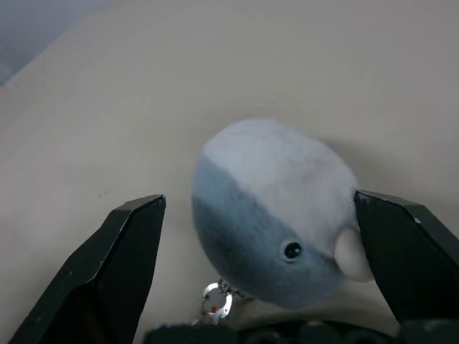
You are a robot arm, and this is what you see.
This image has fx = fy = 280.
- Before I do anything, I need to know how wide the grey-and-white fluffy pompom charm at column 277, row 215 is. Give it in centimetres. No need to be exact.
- 6 cm
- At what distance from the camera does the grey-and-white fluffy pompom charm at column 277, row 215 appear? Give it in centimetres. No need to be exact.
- 9 cm
